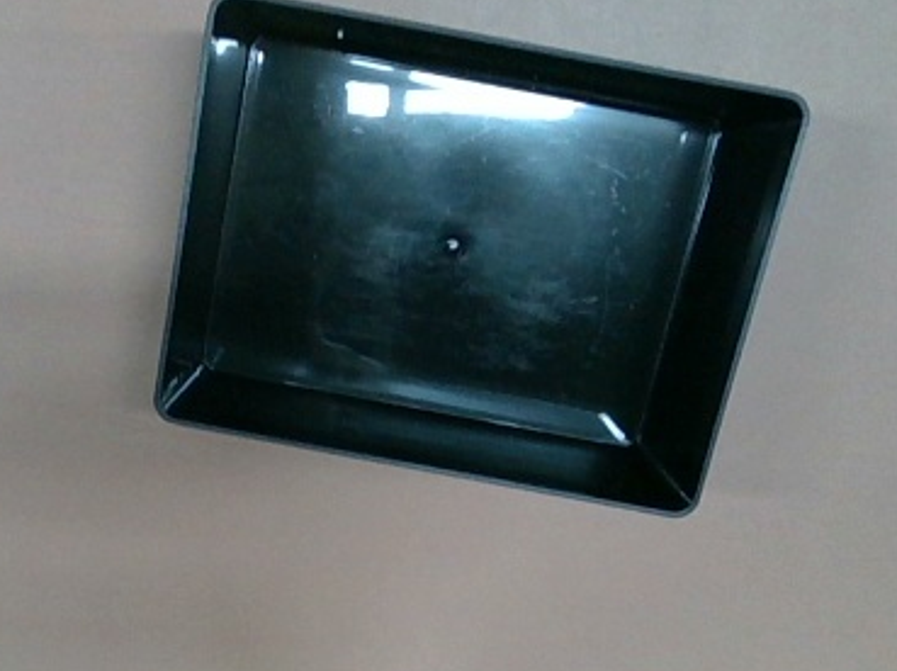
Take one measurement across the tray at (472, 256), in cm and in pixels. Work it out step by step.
Real span ~ 33.1 cm
Opposite edges: (186, 203), (750, 307)
Span in pixels = sqrt((750 - 186)**2 + (307 - 203)**2) = 574 px
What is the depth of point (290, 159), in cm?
61.1
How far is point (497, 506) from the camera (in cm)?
65.8
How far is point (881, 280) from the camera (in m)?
0.60
